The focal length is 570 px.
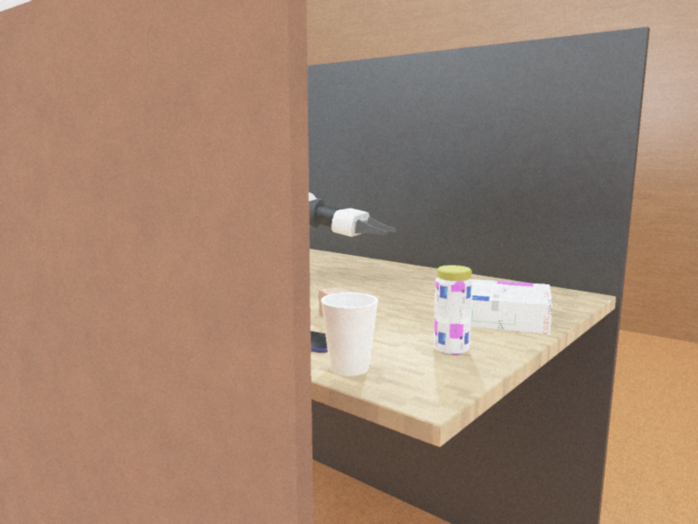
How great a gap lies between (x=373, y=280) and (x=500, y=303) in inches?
17.84

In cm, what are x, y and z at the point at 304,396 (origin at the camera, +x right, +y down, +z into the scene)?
(-3.7, 11.4, 48.3)

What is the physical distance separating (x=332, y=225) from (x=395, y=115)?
0.429 metres

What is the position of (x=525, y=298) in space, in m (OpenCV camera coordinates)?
(0.335, 0.069, 1.083)

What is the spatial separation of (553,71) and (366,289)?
669 mm

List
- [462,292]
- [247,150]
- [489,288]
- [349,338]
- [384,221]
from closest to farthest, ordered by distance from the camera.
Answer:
1. [247,150]
2. [349,338]
3. [462,292]
4. [489,288]
5. [384,221]

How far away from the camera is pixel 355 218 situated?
4.548 ft

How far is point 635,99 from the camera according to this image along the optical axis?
4.020 feet

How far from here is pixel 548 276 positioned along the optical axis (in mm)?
1406

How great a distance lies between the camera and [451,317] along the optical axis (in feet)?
3.038

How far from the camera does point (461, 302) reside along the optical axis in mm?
921

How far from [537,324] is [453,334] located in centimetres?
21.7

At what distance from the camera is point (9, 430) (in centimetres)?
92.4

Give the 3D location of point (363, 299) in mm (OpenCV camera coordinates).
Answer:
(23, 59, 901)

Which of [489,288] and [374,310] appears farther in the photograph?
[489,288]

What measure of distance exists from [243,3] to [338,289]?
0.768 meters

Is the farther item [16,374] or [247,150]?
[16,374]

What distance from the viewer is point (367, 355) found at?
0.868m

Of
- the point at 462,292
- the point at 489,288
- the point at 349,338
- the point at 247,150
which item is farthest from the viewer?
the point at 489,288

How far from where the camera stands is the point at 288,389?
0.476m

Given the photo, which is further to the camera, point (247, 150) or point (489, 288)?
point (489, 288)

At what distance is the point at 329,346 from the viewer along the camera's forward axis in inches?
34.08

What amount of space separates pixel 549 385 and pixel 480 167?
22.99 inches
